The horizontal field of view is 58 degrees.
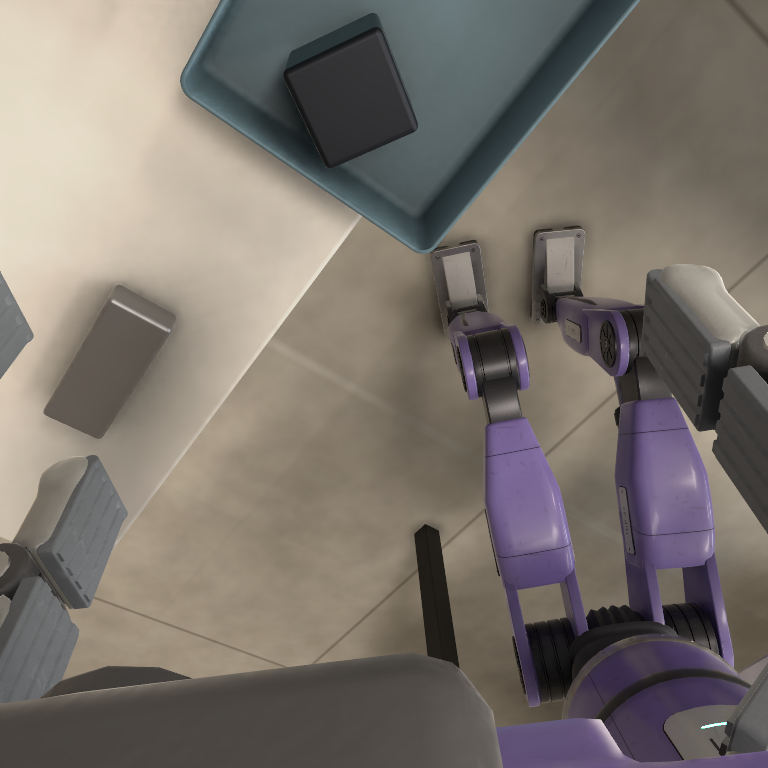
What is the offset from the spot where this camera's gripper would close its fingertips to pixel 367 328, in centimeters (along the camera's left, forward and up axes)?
(2.7, 132.5, 11.2)

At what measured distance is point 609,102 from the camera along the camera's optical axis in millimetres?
1234

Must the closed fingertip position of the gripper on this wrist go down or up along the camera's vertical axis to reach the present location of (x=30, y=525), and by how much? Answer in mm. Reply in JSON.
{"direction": "down", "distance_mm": 37}

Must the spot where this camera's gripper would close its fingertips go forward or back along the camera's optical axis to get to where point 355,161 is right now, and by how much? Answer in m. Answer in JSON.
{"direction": "forward", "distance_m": 0.317}

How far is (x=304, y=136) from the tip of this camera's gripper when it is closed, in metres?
0.346

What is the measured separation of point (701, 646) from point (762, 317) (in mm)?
970

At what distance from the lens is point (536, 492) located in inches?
36.09

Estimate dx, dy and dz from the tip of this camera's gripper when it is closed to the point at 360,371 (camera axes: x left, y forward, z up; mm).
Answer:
(44, 1388, 21)

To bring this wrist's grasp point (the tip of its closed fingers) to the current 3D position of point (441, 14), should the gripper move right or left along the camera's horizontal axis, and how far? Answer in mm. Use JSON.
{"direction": "right", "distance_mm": 43}

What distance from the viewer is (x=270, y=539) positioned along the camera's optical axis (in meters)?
1.839

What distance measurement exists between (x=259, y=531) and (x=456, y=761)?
186.5cm

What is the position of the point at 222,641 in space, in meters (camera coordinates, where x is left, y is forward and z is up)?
(0.485, 2.084, -0.773)

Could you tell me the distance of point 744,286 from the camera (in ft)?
4.802

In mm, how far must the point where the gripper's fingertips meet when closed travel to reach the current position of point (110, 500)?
70

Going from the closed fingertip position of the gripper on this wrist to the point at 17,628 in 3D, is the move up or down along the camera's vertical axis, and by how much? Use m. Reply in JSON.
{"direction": "down", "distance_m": 0.052}

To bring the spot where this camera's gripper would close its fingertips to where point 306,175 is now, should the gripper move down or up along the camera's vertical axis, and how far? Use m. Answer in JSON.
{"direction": "up", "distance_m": 0.119}

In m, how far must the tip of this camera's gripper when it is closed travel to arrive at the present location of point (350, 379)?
1.401

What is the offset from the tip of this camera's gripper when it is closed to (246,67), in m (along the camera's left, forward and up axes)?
(0.078, 0.280, 0.191)

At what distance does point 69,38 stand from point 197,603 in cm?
179.6

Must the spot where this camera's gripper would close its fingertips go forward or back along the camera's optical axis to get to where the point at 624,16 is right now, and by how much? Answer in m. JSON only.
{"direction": "forward", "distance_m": 0.222}
